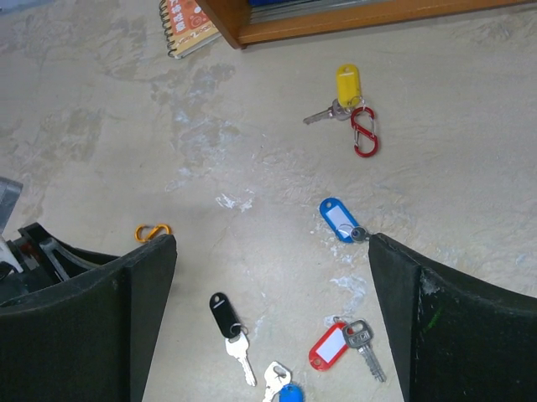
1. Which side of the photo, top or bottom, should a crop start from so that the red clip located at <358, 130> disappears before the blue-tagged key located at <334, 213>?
top
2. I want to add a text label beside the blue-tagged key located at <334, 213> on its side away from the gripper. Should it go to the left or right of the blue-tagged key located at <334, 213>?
right
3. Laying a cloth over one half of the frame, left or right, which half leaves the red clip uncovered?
left
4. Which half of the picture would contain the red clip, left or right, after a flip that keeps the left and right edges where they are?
right
